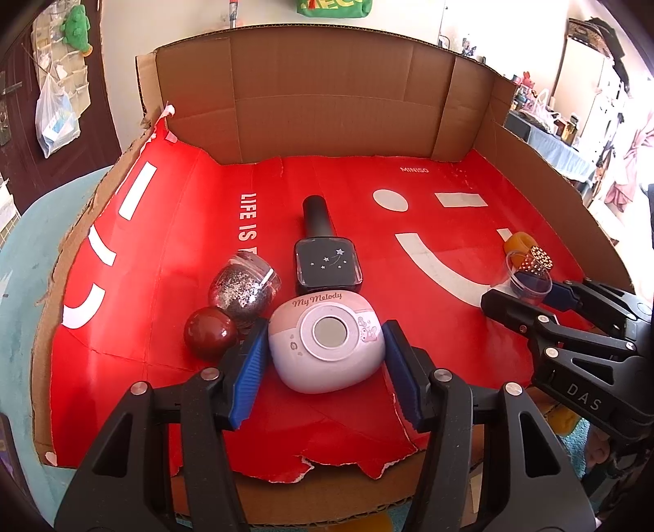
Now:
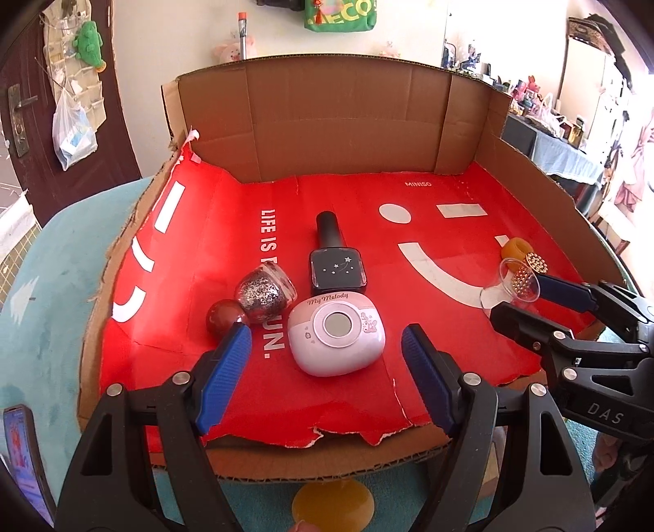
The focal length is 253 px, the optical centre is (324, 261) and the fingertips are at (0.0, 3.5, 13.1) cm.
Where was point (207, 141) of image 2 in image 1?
[184, 118]
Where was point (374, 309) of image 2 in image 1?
[372, 312]
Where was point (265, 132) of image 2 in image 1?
[249, 109]
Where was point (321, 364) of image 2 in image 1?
[309, 379]
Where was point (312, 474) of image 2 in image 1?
[303, 518]
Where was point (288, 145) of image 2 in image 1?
[273, 123]
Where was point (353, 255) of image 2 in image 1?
[345, 246]
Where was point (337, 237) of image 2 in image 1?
[326, 225]
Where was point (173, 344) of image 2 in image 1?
[136, 352]
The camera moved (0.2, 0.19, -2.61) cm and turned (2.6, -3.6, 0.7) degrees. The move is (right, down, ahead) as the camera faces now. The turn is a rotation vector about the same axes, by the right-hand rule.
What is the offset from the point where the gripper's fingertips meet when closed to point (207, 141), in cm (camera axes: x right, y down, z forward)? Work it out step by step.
In image 1: (184, 118)
Lens distortion: too large to triangulate
Depth: about 21.9 cm
Right of the camera: about -12.0 cm
Down from the camera: about -12.3 cm
Offset = (right, down, depth) - fingertips = (-12.0, -12.3, 21.9) - (0.0, 3.5, 13.1) = (-12.0, -15.8, 8.8) cm
Would closing now pinch that exact spot? no
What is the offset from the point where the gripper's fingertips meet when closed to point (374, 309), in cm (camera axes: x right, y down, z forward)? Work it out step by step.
In image 1: (372, 312)
Lens distortion: small
Without the rotation = (372, 312) rotated by (-2.6, 3.6, -0.7) degrees = (390, 324)
Parallax in x = 390 - 374 = 16 px
Pixels from centre = 390 - 324 = 66 px
Depth = (focal length * move right - pixels from centre * move ahead) / parallax = (253 * 0.2 - 66 * (-2.61)) / 16 = (50.6 - (-172.26)) / 16 = 222.86 / 16 = 13.9 cm
Right of the camera = (x - centre x) * depth / focal length = (374 - 324) * 13.9 / 253 = 2.7 cm
Down from the camera = (y - centre y) * depth / focal length = (309 - 261) * 13.9 / 253 = 2.6 cm
Offset = (right, down, depth) - fingertips = (2.7, 2.6, 13.9) - (0.0, 3.5, 13.1) = (2.7, -0.9, 0.8) cm
Would closing now pinch that exact spot? maybe
